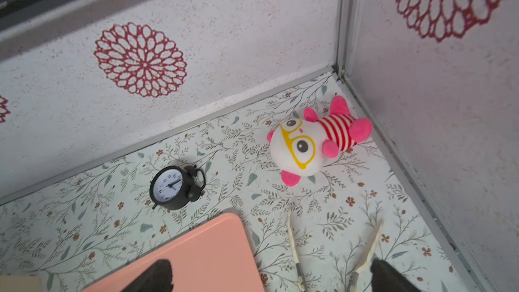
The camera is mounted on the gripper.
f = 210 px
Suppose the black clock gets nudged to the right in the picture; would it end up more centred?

yes

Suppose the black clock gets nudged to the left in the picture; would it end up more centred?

no

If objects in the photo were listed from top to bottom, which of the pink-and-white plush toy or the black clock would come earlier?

the pink-and-white plush toy

